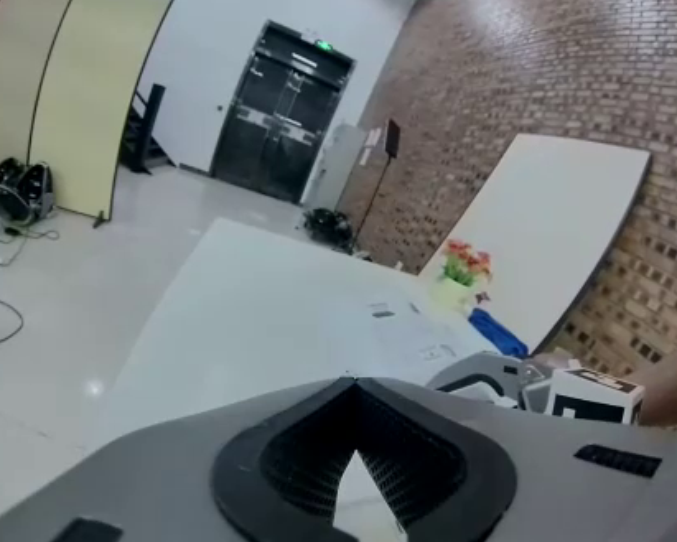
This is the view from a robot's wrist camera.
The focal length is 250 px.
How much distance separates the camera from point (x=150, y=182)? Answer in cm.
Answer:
296.1
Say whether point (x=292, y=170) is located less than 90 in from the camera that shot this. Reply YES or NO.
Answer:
NO
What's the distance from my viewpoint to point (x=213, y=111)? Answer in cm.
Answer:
390.1
